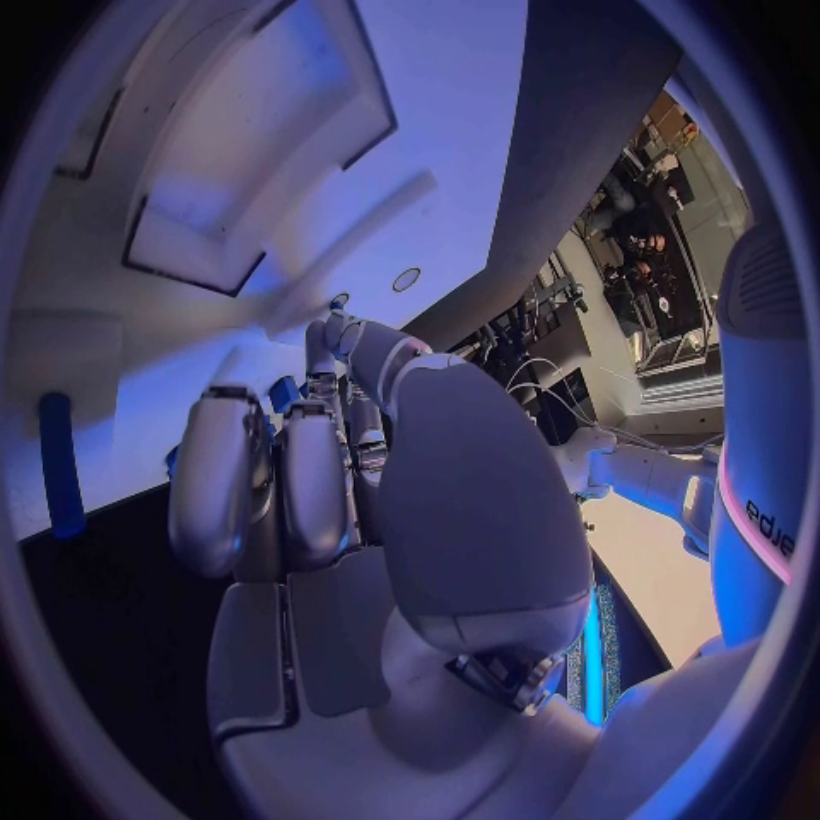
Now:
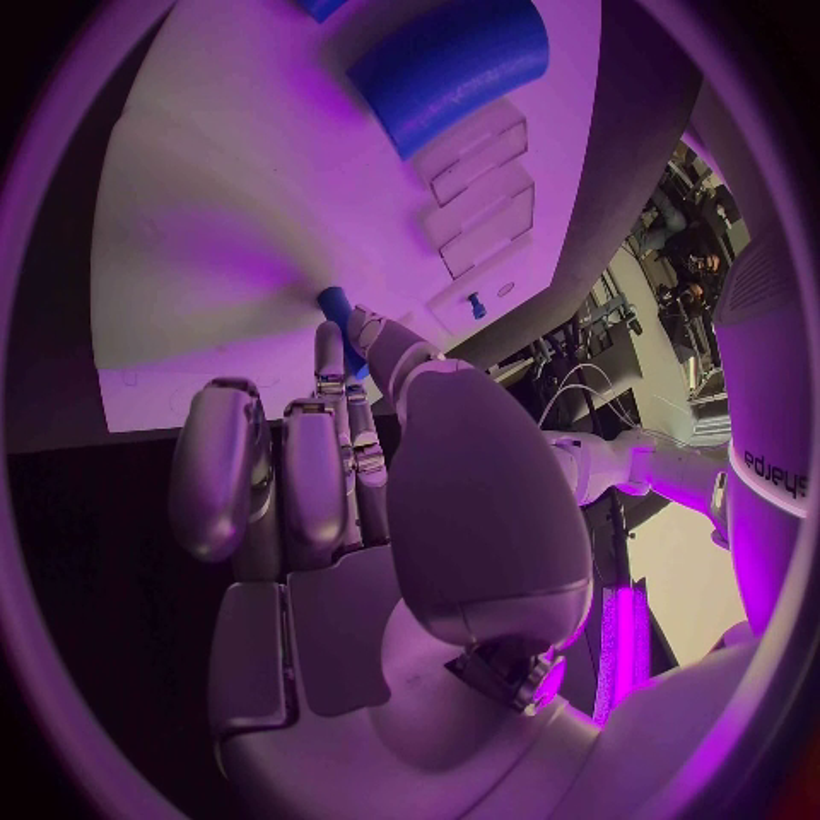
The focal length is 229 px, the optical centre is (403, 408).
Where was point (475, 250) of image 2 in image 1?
[263, 214]
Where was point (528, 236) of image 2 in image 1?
[429, 177]
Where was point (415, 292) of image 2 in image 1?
[225, 317]
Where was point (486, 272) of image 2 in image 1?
[351, 254]
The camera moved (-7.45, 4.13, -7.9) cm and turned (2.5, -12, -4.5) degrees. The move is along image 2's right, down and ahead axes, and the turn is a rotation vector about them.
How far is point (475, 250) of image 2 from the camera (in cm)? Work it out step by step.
Same point in image 1: (263, 214)
Lens distortion: too large to triangulate
Estimated depth ≈ 13.7 cm
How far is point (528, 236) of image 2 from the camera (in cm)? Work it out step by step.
Same point in image 1: (429, 177)
Lens distortion: too large to triangulate
Estimated depth ≈ 16.5 cm
